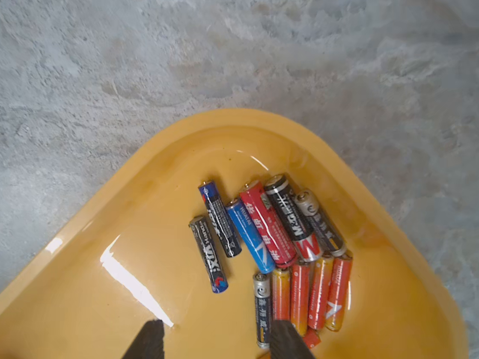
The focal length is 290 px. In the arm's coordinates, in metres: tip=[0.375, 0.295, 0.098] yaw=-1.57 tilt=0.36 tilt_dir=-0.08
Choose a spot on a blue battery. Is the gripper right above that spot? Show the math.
Blue battery: pixel (250, 235)
Spot straight below the gripper: (215, 244)
Offset right in the image ≈ 0.020 m
Offset up in the image ≈ 0.008 m
Image right, in the arm's axes = (cos(yaw), sin(yaw)) = (cos(-1.57), sin(-1.57)) = (0.001, -1.000)
Image up, in the arm's axes = (-sin(yaw), cos(yaw)) = (1.000, 0.001)
Move = offset right × image right + offset up × image up = 0.020 × (0.001, -1.000) + 0.008 × (1.000, 0.001) = (0.008, -0.020) m
Goal = tip + move = (0.375, 0.295) + (0.008, -0.020) = (0.383, 0.275) m
Distance to move = √(0.008² + (-0.020)²) = 0.022 m
Lined up (within 0.02 m)? 0.022 ≥ 0.02, so no
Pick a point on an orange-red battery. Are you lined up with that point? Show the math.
Orange-red battery: pixel (319, 296)
Spot straight below the gripper: (215, 244)
Offset right in the image ≈ 0.061 m
Offset up in the image ≈ -0.027 m
Image right, in the arm's axes = (cos(yaw), sin(yaw)) = (cos(-1.57), sin(-1.57)) = (0.001, -1.000)
Image up, in the arm's axes = (-sin(yaw), cos(yaw)) = (1.000, 0.001)
Move = offset right × image right + offset up × image up = 0.061 × (0.001, -1.000) + (-0.027) × (1.000, 0.001) = (-0.027, -0.061) m
Goal = tip + move = (0.375, 0.295) + (-0.027, -0.061) = (0.348, 0.234) m
Distance to move = √((-0.027)² + (-0.061)²) = 0.067 m
Lined up (within 0.02 m)? 0.067 ≥ 0.02, so no
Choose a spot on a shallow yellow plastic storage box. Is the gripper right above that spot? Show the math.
Shallow yellow plastic storage box: pixel (119, 271)
Spot straight below the gripper: (215, 244)
Offset right in the image ≈ -0.059 m
Offset up in the image ≈ -0.018 m
Image right, in the arm's axes = (cos(yaw), sin(yaw)) = (cos(-1.57), sin(-1.57)) = (0.001, -1.000)
Image up, in the arm's axes = (-sin(yaw), cos(yaw)) = (1.000, 0.001)
Move = offset right × image right + offset up × image up = -0.059 × (0.001, -1.000) + (-0.018) × (1.000, 0.001) = (-0.018, 0.059) m
Goal = tip + move = (0.375, 0.295) + (-0.018, 0.059) = (0.357, 0.354) m
Distance to move = √((-0.018)² + 0.059²) = 0.062 m
Lined up (within 0.02 m)? 0.062 ≥ 0.02, so no
